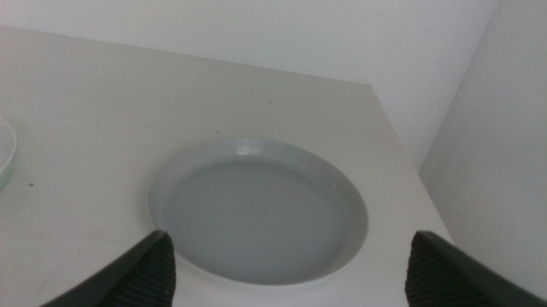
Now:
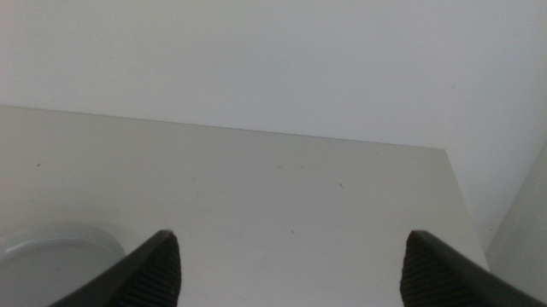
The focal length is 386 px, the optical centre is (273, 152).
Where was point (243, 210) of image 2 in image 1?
[161, 111]
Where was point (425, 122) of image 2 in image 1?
[353, 52]
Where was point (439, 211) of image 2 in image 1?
[367, 124]
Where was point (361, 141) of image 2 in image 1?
[292, 70]
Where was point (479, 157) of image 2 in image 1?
[403, 93]
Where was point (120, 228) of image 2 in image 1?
[8, 116]
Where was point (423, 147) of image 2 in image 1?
[351, 79]
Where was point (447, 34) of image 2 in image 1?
out of view
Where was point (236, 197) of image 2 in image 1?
[154, 100]
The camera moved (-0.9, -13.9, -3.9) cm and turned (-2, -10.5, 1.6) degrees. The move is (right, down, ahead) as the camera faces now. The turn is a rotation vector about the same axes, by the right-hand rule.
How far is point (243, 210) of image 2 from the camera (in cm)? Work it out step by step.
In image 1: (161, 111)
Lens distortion: small
Corrected for the turn = (161, 111) rotated by (2, 10.5, -1.6) degrees = (233, 101)
Shift in y = 101 - 210 = -109 px
Pixels from centre = 101 - 152 = -51 px
Depth = (focal length * move down - pixels from centre * move ahead) / shift = (386 * (-13.9) - (-51) * (-3.9)) / (-109) = (-5365.4 - 198.9) / (-109) = -5564.3 / (-109) = 51.0 cm
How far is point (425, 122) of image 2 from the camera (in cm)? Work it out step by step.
In image 1: (353, 52)
Lens distortion: small
Corrected for the turn = (353, 52) rotated by (2, 10.5, -1.6) degrees = (429, 28)
Shift in y = 28 - 122 = -94 px
Pixels from centre = 28 - 152 = -124 px
Depth = (focal length * move down - pixels from centre * move ahead) / shift = (386 * (-13.9) - (-124) * (-3.9)) / (-94) = (-5365.4 - 483.6) / (-94) = -5849 / (-94) = 62.2 cm
